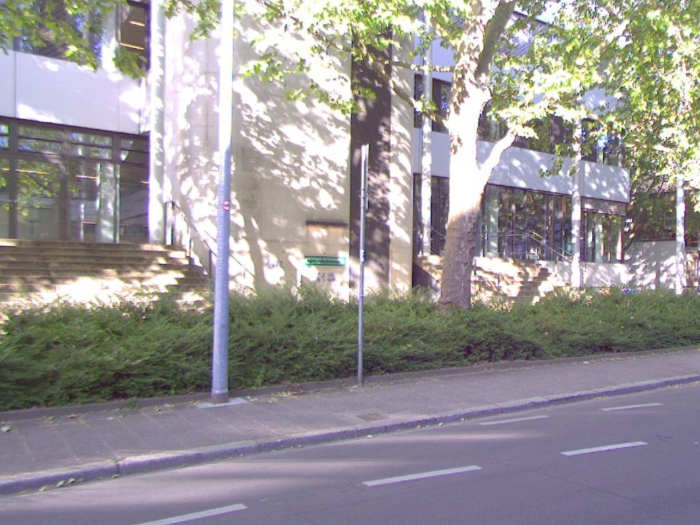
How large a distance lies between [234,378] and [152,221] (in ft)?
30.3

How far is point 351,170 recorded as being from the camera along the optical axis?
1891 centimetres

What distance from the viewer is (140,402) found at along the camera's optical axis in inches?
315

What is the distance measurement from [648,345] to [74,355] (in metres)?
10.6

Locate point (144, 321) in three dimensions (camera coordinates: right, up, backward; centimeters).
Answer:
(-265, -76, -932)

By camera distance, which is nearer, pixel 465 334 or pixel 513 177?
pixel 465 334

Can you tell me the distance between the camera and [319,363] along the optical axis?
364 inches

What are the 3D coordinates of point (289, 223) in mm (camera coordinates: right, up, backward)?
(-1506, 970, -17889)

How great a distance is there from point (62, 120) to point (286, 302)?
1225 cm

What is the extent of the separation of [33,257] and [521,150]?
20.3 m

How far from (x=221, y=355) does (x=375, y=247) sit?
37.2 feet

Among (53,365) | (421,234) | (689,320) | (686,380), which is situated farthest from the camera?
(421,234)

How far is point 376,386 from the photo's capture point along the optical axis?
30.3ft

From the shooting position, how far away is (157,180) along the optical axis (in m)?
17.2

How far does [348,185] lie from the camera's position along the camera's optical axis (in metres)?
18.8

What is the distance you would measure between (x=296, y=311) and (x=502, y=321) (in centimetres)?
349

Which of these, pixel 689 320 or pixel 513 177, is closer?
pixel 689 320

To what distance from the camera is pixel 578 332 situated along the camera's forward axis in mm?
12106

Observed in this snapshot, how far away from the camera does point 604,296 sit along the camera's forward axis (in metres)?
14.9

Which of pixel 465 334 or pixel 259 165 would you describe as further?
pixel 259 165

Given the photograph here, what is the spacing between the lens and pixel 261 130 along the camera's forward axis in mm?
17520

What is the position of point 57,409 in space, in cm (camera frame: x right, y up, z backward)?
(-302, -149, -756)

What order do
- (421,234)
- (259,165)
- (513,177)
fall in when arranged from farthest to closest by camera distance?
(513,177) → (421,234) → (259,165)
